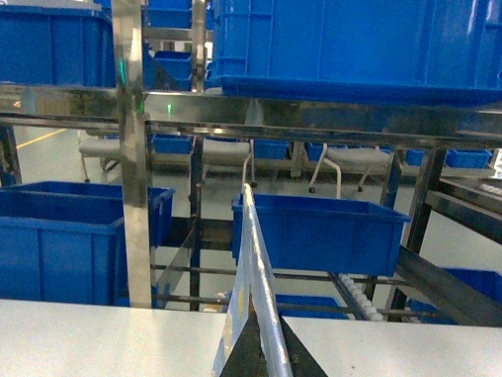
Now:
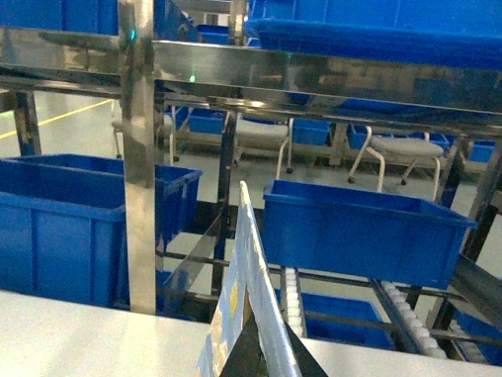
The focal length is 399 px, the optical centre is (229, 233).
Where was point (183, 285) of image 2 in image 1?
[168, 290]
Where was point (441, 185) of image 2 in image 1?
[385, 189]
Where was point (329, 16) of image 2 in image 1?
[271, 72]
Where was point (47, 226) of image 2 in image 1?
[52, 242]
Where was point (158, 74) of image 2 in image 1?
[148, 117]
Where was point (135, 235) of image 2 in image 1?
[133, 242]
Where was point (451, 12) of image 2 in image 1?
[355, 67]
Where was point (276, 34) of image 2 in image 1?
[234, 84]
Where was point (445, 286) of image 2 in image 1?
[391, 273]
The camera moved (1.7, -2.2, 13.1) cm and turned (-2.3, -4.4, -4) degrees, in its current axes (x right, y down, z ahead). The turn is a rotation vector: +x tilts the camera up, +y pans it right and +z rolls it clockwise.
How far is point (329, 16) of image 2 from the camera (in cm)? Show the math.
Same point in image 1: (271, 72)
Lens distortion: small
With the camera's turn undone = (271, 72) rotated by (2.3, 4.4, 4) degrees = (315, 55)
Disparity in y = 55 - 16 = 39 px
Pixels from centre = 55 - 233 = -178 px
Depth = (focal length * move down - pixels from centre * move ahead) / disparity = (399 * (-2.2) - (-178) * 13.1) / 39 = (-877.8 - (-2331.8)) / 39 = 1454 / 39 = 37.3 cm
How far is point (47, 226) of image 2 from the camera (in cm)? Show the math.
Same point in image 1: (52, 242)
Lens distortion: small
With the camera's turn undone = (52, 242) rotated by (2.3, 4.4, 4) degrees = (88, 215)
Disparity in x = 88 - 47 = 41 px
Pixels from centre = 88 - 229 = -141 px
Depth = (focal length * move right - pixels from centre * move ahead) / disparity = (399 * 1.7 - (-141) * 13.1) / 41 = (678.3 - (-1847.1)) / 41 = 2525.4 / 41 = 61.6 cm
